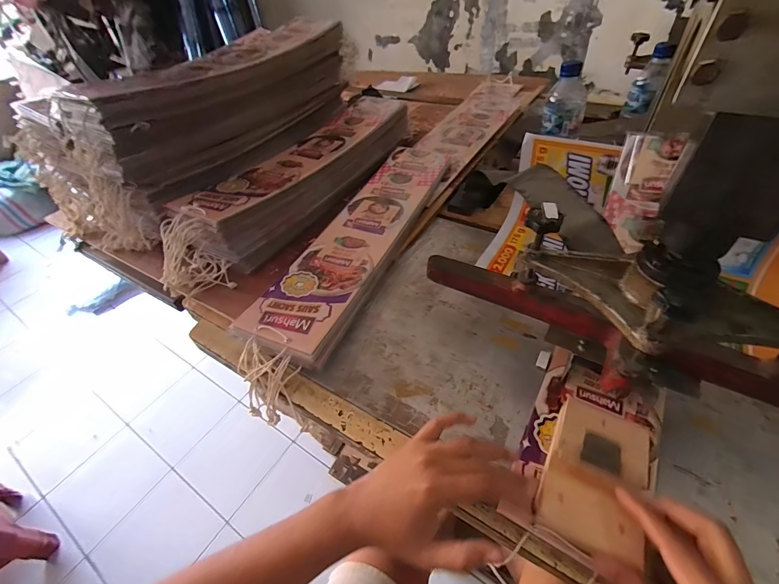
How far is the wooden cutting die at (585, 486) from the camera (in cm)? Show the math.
Opposite edges: (589, 404), (589, 552)
Physical size ≈ 13.7 cm
Size in pixels = 552 - 404 = 148 px
Focal length ≈ 360 px
Distance from the camera = focal length * physical size / size in pixels = 360 * 13.7 / 148 = 33.3 cm
